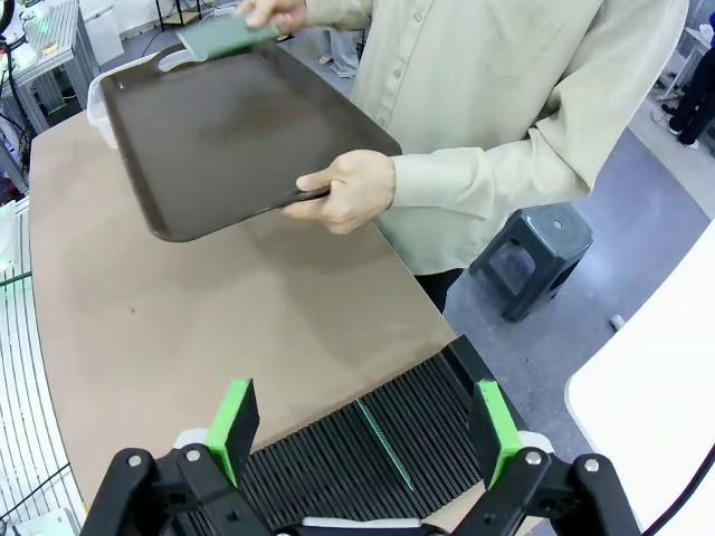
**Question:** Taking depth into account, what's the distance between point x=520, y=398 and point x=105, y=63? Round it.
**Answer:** 337 cm

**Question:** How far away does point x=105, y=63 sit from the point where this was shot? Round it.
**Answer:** 227 cm

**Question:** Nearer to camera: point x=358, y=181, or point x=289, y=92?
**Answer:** Point x=358, y=181

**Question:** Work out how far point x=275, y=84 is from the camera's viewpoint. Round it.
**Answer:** 56 cm

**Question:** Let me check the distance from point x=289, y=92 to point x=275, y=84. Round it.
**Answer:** 3 cm

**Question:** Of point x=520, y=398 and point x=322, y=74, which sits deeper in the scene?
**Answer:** Point x=322, y=74

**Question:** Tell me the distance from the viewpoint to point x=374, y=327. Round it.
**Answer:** 57 cm

